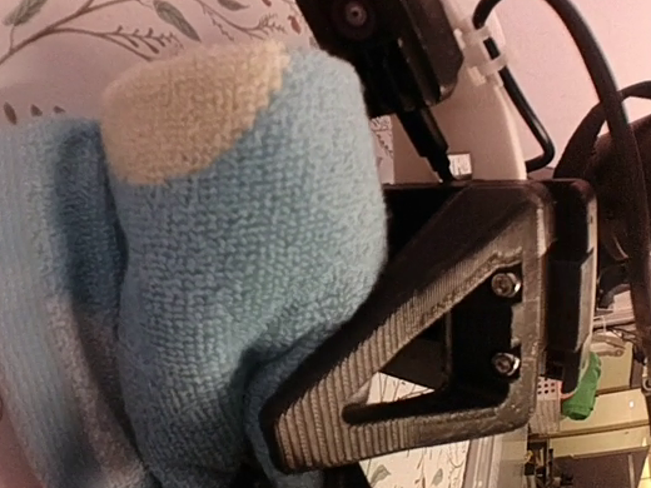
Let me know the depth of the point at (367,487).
about 7 centimeters
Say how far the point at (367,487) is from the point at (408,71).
about 10 centimeters
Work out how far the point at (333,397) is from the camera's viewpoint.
about 7 centimeters
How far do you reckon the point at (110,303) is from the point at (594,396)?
about 103 centimeters
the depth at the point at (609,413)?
about 353 centimeters
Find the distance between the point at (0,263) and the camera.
about 6 centimeters
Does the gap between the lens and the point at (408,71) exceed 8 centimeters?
yep
